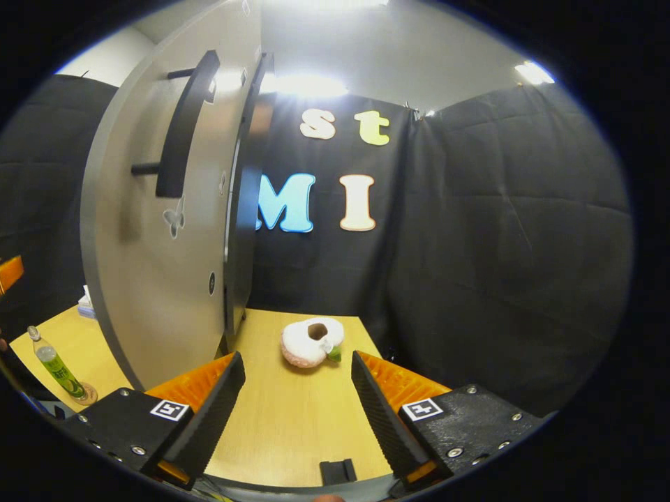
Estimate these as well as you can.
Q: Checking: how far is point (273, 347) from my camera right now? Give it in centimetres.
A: Approximately 57.5 centimeters
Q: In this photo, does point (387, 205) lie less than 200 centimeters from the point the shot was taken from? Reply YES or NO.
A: YES
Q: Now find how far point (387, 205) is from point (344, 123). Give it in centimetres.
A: Approximately 51.3 centimeters
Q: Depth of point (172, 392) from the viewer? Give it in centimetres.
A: Approximately 6.7 centimeters
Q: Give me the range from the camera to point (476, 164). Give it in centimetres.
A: Approximately 67.8 centimeters
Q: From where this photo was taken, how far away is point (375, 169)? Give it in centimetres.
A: Approximately 96.0 centimeters
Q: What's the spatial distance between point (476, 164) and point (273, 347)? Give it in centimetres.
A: Approximately 101.2 centimeters
